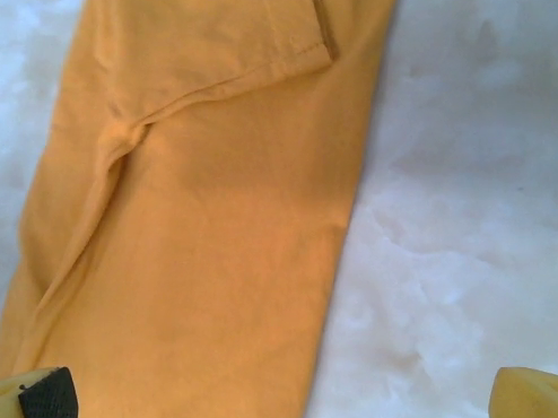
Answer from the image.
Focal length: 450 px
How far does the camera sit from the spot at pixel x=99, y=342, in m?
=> ~0.217 m.
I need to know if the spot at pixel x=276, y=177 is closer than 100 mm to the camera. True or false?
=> False.
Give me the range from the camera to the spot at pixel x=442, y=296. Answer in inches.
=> ~7.3 in.
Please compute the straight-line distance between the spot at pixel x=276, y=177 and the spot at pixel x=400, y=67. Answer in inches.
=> ~3.1 in.
